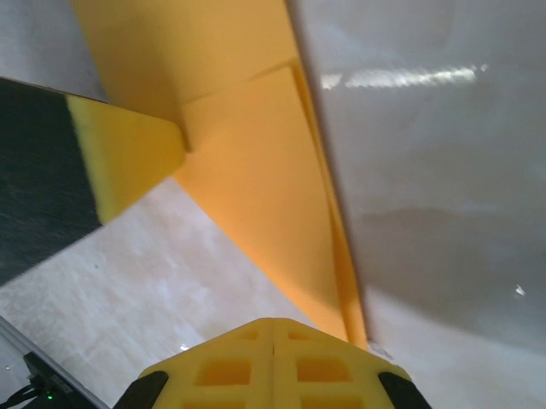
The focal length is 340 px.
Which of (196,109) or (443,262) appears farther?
(196,109)

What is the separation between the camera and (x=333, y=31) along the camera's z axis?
0.263ft

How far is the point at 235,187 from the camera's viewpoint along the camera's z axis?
0.116 meters

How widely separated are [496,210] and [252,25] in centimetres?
7.7

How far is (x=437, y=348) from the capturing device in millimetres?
95

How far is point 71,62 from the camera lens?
0.478 feet

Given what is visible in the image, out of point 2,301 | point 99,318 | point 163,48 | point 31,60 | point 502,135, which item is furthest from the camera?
point 2,301

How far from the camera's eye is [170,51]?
0.111 metres

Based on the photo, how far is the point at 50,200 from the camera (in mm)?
77

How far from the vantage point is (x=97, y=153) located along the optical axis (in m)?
0.082

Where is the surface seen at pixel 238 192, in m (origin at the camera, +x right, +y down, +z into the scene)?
(-0.012, -0.006, 0.116)

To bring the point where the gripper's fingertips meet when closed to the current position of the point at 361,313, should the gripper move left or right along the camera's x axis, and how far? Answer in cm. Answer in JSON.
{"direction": "right", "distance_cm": 2.7}

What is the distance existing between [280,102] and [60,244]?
0.221 ft

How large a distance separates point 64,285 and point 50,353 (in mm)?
172

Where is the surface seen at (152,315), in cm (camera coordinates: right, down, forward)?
(-6.9, 6.1, 19.0)

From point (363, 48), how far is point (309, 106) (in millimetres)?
20

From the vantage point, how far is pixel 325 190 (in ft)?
0.317

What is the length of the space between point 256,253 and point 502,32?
0.092 m

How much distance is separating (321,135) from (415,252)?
0.132 feet

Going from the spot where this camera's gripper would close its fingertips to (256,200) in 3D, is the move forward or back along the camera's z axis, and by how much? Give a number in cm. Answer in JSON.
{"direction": "forward", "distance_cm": 2.0}

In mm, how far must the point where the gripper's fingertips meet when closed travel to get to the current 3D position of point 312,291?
25

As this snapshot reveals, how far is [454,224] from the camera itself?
80 millimetres

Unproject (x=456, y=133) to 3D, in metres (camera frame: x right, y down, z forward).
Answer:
(0.040, -0.016, 0.073)

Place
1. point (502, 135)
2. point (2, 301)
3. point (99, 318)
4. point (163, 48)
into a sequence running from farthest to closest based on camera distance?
1. point (2, 301)
2. point (99, 318)
3. point (163, 48)
4. point (502, 135)

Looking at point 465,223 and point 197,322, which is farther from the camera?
point 197,322

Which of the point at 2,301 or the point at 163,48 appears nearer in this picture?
the point at 163,48

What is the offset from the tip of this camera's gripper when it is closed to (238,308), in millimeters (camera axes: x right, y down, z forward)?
(-15, 7, 48)
